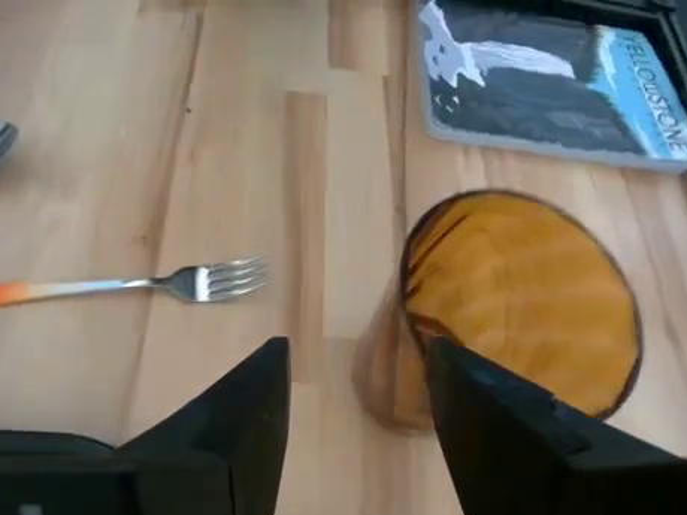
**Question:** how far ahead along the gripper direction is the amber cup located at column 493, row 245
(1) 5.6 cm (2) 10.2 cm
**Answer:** (2)

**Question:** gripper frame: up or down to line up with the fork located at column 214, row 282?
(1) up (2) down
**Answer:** (2)

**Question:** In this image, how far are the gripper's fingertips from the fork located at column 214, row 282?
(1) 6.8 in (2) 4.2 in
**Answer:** (1)

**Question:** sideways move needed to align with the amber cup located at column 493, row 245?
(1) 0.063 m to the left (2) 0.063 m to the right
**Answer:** (2)

